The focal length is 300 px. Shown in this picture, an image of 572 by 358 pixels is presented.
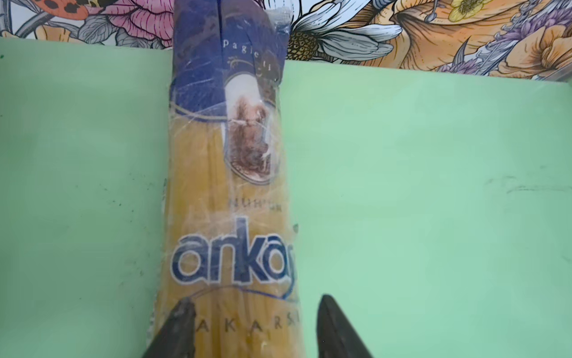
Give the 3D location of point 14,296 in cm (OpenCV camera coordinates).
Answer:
(-11.2, 4.5, 11.9)

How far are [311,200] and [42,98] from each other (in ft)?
0.512

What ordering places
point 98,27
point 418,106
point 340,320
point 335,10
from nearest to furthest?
point 340,320 → point 418,106 → point 98,27 → point 335,10

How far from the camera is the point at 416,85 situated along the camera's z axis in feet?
0.809

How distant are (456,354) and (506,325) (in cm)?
4.2

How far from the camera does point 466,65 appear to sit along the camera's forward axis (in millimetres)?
514

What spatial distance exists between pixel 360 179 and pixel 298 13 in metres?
0.242

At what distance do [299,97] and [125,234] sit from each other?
131 mm

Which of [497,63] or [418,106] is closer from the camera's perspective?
[418,106]

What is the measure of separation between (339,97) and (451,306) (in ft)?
0.445

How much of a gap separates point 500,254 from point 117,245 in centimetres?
22.9

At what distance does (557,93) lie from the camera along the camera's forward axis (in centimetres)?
30.3

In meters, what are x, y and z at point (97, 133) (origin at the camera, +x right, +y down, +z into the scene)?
(-0.101, -0.023, 0.150)

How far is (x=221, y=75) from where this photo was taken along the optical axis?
124 mm

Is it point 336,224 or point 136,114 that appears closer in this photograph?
point 136,114

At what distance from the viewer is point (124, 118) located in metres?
0.158

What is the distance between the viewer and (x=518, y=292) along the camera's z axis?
8.15 inches

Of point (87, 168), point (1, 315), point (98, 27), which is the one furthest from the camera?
point (98, 27)

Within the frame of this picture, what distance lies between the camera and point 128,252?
5.50 inches

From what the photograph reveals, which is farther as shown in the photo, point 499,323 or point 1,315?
point 499,323

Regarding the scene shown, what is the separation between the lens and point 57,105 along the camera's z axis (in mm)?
147

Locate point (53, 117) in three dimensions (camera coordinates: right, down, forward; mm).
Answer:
(-122, -30, 145)

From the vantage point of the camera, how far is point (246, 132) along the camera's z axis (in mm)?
117
